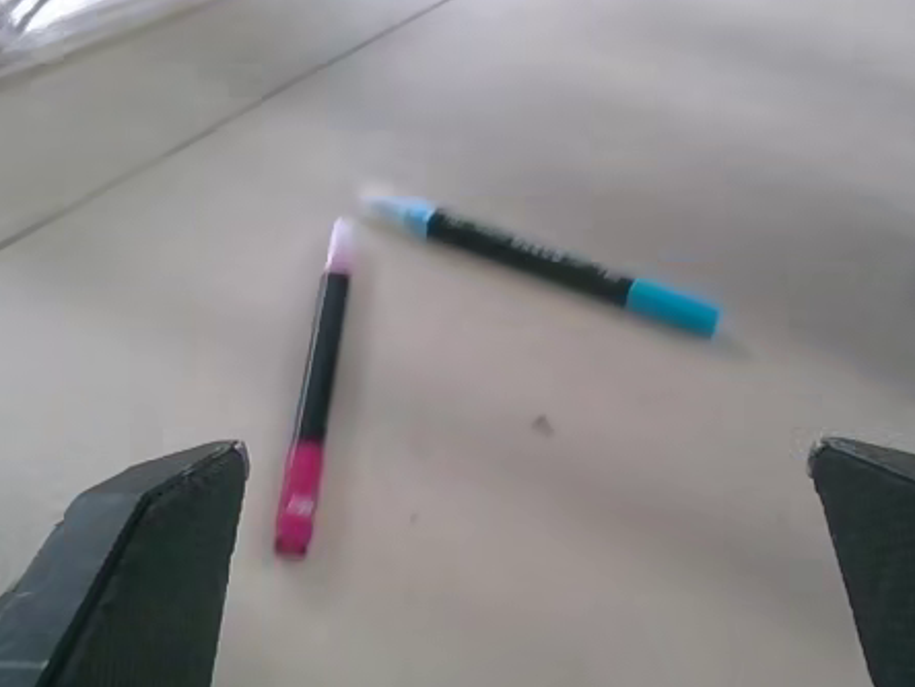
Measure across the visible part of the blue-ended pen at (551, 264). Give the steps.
True size: about 13.1 cm
Opposite edges: (365, 199), (717, 322)
Apparent size = sqrt((717 - 365)^2 + (322 - 199)^2) = 373 px
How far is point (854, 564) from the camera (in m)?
0.092
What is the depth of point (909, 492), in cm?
8.1
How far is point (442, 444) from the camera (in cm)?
22.0
